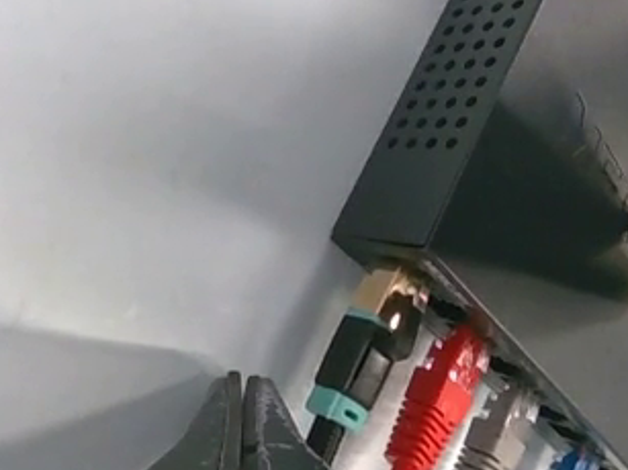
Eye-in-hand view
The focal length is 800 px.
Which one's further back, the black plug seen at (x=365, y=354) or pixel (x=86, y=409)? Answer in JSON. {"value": "black plug seen at (x=365, y=354)"}
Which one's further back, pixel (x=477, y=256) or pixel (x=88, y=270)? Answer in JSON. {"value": "pixel (x=477, y=256)"}
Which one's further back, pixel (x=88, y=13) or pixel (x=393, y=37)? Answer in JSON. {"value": "pixel (x=393, y=37)"}
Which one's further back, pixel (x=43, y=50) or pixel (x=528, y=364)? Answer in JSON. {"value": "pixel (x=528, y=364)"}
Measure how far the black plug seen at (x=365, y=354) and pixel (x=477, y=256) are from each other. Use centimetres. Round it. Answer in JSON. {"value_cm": 3}
